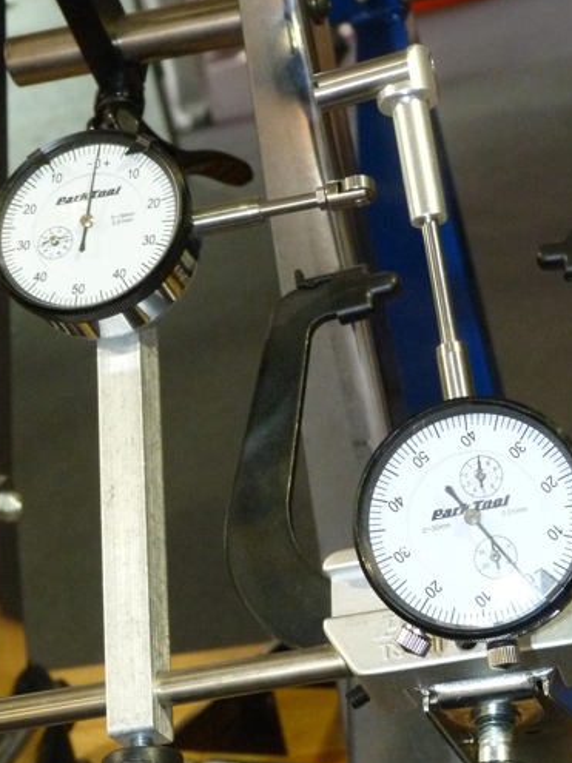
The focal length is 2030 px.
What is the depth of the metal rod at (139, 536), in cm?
57.2
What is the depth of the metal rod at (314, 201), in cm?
57.3
